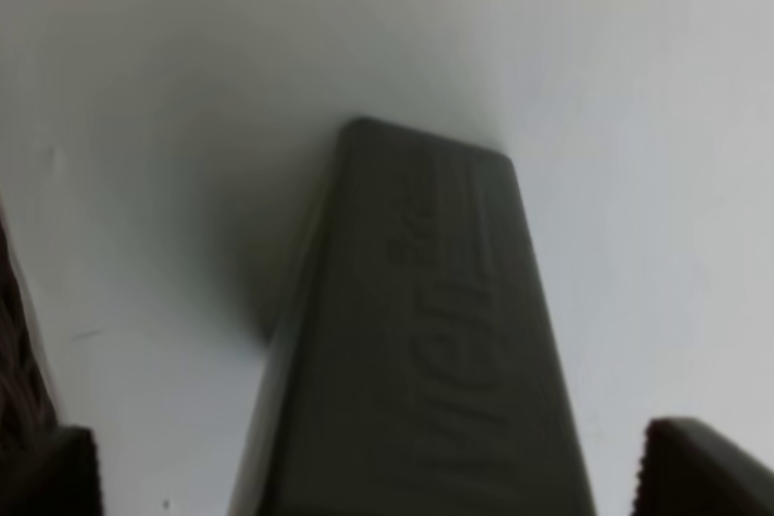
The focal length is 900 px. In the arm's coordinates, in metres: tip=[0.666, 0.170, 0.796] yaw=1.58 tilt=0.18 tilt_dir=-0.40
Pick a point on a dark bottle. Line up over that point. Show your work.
Dark bottle: pixel (422, 366)
Spot straight below the gripper: (378, 225)
Error right in the picture ~ 0.007 m
Error up in the picture ~ 0.023 m (measured in the arm's xy plane; from this camera angle, the point appears below the landing spot)
Picture right, in the arm's axes = (cos(yaw), sin(yaw)) = (cos(1.58), sin(1.58)) = (-0.009, 1.000)
Picture up, in the arm's axes = (-sin(yaw), cos(yaw)) = (-1.000, -0.009)
Move = error right * picture right + error up * picture up = 0.007 * (-0.009, 1.000) + 0.023 * (-1.000, -0.009) = (-0.023, 0.007) m
Goal = tip + move = (0.666, 0.170) + (-0.023, 0.007) = (0.643, 0.177) m
Distance to move = sqrt((-0.023)**2 + 0.007**2) = 0.024 m
Lined up to begin with (within 0.02 m)? 0.024 >= 0.02, so no
